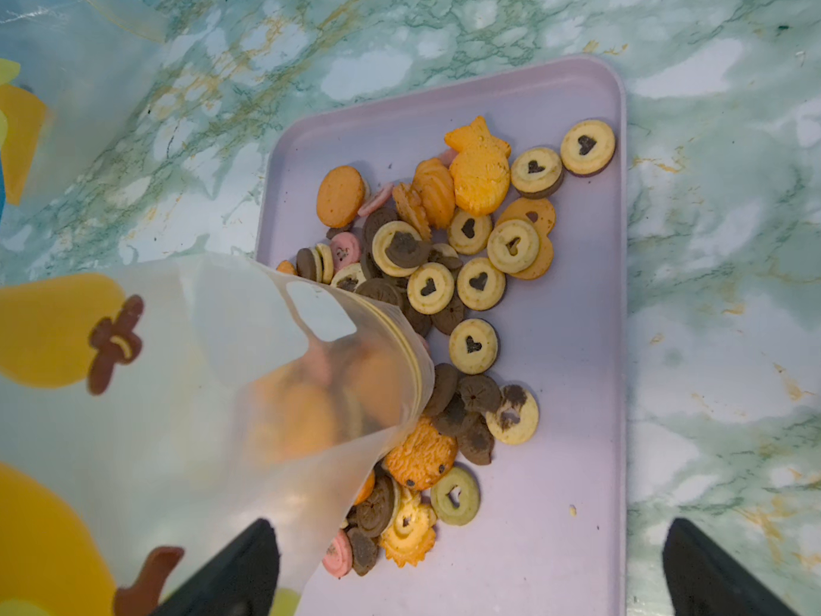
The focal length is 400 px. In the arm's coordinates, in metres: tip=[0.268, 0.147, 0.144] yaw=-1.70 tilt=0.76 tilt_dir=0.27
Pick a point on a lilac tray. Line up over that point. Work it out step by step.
Lilac tray: pixel (510, 603)
Going straight down, the gripper lands at: (545, 471)
Offset right in the picture ~ -0.021 m
Offset up in the picture ~ -0.063 m
Picture right, in the arm's axes = (cos(yaw), sin(yaw)) = (cos(-1.70), sin(-1.70)) = (-0.129, -0.992)
Picture up, in the arm's axes = (-sin(yaw), cos(yaw)) = (0.992, -0.129)
Move = offset right * picture right + offset up * picture up = -0.021 * (-0.129, -0.992) + (-0.063) * (0.992, -0.129) = (-0.060, 0.029) m
Goal = tip + move = (0.268, 0.147) + (-0.060, 0.029) = (0.208, 0.176) m
Length of the move = sqrt((-0.060)**2 + 0.029**2) = 0.067 m
Lined up before the move (within 0.02 m)? 0.067 >= 0.02, so no
